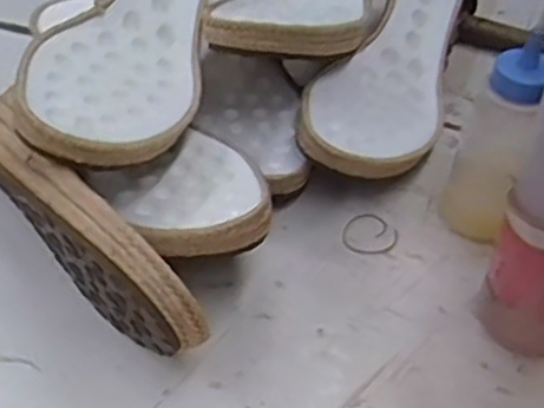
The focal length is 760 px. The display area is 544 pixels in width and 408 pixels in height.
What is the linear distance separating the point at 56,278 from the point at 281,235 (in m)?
0.139

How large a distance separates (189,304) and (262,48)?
0.184m

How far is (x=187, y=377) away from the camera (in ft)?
1.322

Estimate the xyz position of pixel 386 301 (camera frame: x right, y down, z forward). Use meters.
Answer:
(0.068, 0.058, 0.446)

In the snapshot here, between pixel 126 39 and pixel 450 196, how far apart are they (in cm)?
22.2

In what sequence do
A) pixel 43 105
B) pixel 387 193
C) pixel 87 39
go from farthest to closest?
pixel 387 193 → pixel 87 39 → pixel 43 105

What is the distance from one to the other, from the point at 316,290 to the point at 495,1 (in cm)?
39.4

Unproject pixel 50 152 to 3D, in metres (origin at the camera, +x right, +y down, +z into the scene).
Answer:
(-0.109, -0.024, 0.383)

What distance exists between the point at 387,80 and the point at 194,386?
27.3 centimetres

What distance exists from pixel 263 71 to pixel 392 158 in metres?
0.137

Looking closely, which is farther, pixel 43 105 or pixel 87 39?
pixel 87 39

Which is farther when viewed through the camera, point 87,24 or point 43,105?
point 87,24

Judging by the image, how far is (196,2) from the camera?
0.499 m

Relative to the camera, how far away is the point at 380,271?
0.464m

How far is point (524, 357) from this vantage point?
41.5 cm

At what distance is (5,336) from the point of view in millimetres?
426

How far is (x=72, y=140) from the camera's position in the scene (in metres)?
0.378

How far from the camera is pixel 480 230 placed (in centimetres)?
46.9

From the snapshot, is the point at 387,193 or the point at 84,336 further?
the point at 387,193

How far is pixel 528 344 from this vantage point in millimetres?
410

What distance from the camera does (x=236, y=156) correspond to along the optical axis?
45.7 centimetres

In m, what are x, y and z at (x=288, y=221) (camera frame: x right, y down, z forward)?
(0.011, 0.012, 0.494)

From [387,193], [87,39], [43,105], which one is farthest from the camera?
[387,193]
